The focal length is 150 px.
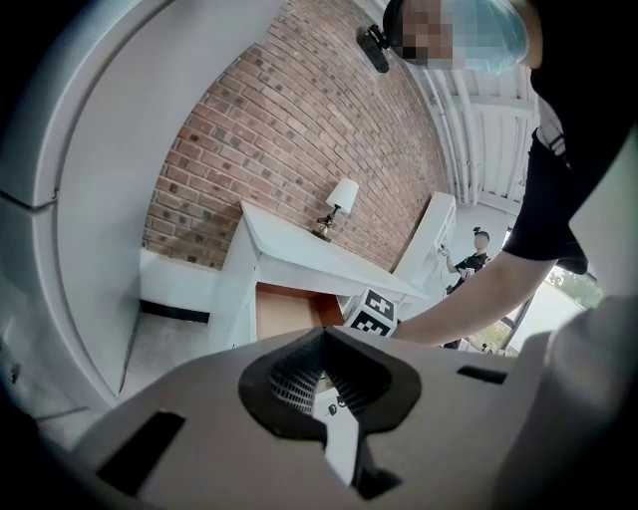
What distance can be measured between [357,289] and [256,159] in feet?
2.38

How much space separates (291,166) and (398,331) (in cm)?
83.6

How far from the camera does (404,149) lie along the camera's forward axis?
111.1 cm

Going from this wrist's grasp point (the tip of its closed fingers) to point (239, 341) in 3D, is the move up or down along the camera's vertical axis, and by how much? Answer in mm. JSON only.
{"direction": "down", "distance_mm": 139}

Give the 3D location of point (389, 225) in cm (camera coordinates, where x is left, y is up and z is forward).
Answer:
(-69.6, 28.9, 143.1)

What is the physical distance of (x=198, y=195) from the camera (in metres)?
0.55

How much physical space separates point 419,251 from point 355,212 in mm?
1076

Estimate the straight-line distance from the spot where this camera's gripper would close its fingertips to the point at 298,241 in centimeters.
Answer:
32.1

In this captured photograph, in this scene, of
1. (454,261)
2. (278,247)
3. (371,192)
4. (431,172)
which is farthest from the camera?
(454,261)

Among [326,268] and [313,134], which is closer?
[326,268]

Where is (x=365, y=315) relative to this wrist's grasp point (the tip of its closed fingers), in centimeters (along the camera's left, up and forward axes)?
(-6.5, -4.6, 11.8)

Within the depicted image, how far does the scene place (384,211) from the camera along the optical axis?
1.30 meters

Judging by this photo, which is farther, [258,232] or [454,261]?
[454,261]

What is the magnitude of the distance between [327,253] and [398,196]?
123.4 centimetres

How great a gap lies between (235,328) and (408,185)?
5.731ft

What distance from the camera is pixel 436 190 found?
175.3 cm

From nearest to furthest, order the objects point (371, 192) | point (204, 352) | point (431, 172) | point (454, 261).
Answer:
point (204, 352)
point (371, 192)
point (431, 172)
point (454, 261)

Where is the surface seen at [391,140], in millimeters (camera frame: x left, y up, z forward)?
(-579, 928, 993)

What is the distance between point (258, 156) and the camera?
2.049 ft

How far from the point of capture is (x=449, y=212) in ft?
4.81

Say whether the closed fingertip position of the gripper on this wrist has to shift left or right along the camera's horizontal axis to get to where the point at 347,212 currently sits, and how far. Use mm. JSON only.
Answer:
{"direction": "right", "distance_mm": 155}

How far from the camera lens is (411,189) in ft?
4.59

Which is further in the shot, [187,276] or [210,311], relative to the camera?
[210,311]

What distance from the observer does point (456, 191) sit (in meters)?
2.14

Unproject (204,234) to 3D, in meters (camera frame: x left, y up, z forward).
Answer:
(0.569, 0.096, 0.633)

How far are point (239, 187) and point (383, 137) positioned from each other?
1090mm

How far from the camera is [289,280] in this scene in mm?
305
